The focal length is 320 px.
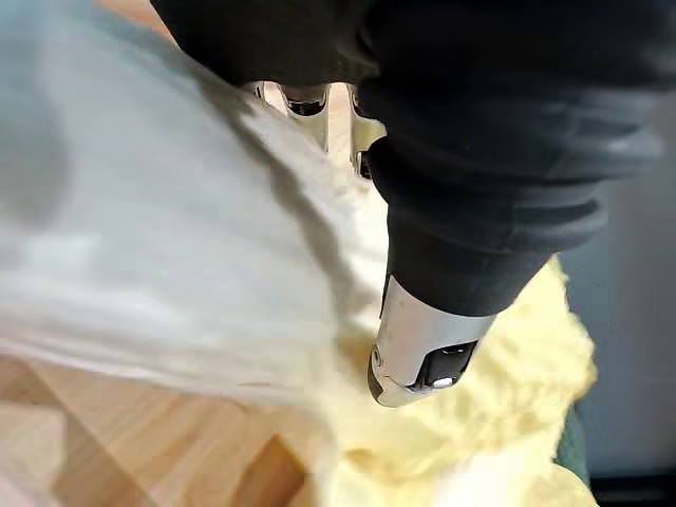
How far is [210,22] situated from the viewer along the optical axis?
0.07 m

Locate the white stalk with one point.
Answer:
(158, 264)

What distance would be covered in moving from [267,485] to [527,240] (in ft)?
0.55

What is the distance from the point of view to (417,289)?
0.07m

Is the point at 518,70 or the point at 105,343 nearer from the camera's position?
the point at 518,70

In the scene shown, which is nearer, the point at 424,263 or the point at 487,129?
the point at 487,129

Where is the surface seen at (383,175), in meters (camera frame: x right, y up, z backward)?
(0.008, 0.018, -0.067)

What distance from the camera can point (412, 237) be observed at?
0.231 ft

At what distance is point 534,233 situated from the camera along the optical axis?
0.201 feet

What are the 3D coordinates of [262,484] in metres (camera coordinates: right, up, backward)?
(-0.041, -0.108, -0.158)

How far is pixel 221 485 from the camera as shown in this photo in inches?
5.95

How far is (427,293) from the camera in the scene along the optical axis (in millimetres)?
72

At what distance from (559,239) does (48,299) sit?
0.15m

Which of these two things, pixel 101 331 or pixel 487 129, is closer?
pixel 487 129

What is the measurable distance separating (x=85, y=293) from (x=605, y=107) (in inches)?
6.07

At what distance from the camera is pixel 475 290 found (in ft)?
0.24

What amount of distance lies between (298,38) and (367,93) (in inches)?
1.04

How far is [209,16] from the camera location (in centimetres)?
7.2
